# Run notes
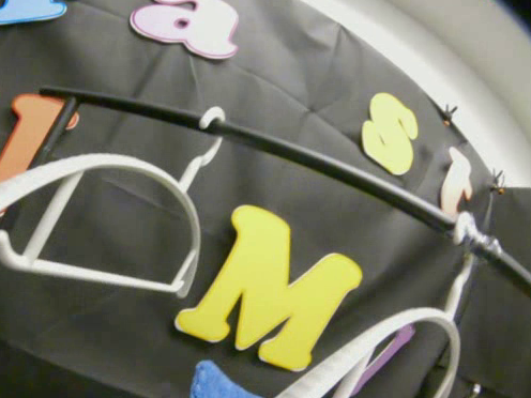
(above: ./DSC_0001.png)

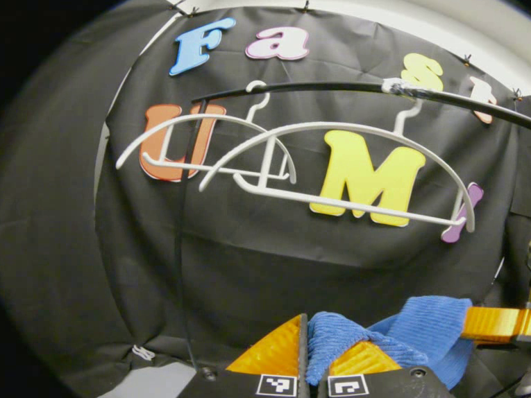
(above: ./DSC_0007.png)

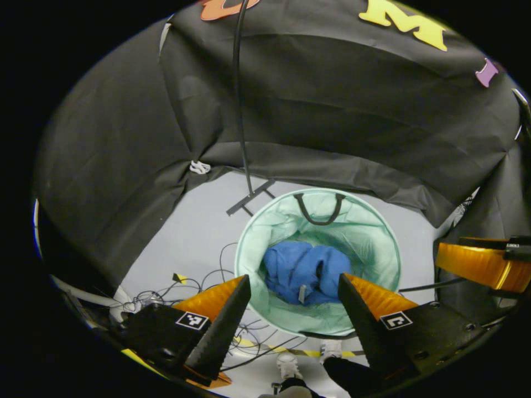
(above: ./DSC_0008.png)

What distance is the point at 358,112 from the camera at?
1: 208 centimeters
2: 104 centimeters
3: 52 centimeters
3
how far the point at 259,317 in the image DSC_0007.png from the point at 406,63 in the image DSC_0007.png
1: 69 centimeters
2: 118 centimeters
2
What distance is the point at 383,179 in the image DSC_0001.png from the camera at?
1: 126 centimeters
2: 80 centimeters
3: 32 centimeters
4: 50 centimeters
2
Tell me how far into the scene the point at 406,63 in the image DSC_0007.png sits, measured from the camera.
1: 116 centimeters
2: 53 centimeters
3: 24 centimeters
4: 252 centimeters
2
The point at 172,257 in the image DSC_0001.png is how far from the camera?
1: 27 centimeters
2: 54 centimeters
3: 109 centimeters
2
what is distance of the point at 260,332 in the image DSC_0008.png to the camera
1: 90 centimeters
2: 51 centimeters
2
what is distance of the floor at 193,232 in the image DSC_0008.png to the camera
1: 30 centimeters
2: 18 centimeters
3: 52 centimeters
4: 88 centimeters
4
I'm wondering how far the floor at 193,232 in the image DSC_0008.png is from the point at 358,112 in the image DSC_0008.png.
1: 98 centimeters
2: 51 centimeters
1
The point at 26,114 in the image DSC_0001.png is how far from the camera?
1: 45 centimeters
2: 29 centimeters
1
